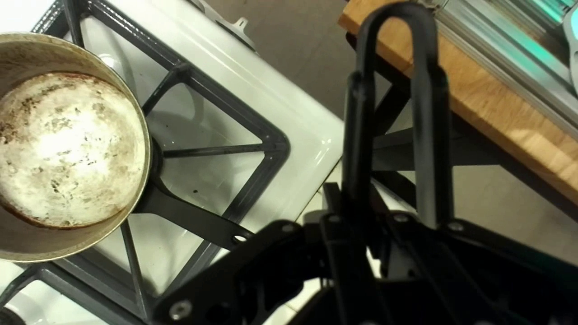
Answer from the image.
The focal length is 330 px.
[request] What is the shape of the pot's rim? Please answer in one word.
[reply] Round
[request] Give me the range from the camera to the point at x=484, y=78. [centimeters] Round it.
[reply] About 41 cm from the camera.
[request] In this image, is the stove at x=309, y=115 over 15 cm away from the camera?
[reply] Yes.
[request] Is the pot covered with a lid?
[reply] No, the pot is uncovered.
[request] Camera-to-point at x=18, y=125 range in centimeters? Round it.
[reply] Roughly 28 cm from the viewpoint.
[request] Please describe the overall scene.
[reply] The photo looks down on a white stove with black grates, on which an empty, stained pot with a black handle is resting. A black gripper extends into the view from the bottom. On the right, beyond a gap showing the floor, there is a wooden surface with metallic items on it.
